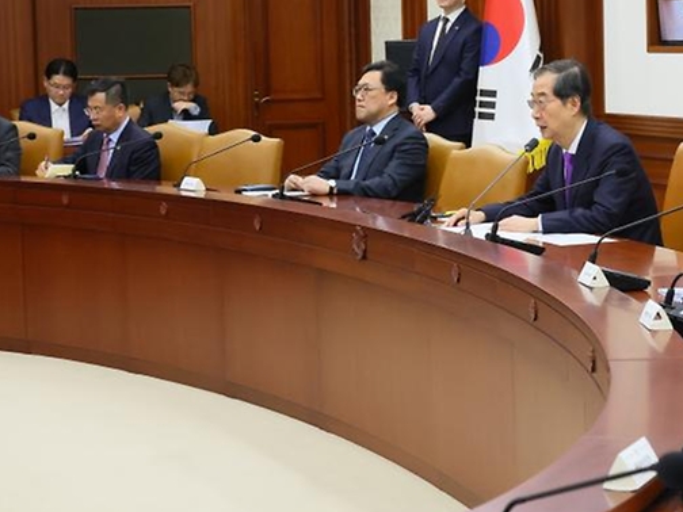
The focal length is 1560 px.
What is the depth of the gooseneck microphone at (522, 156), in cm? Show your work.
Edges: (546, 140), (463, 227)
Physical size parallel to the image plane: about 39.6 cm
Apparent size = sqrt((546 - 463)^2 + (227 - 140)^2) = 120 px
Distance = focal length * physical size / apparent size = 1560 * 39.6 / 120 = 514.8 cm
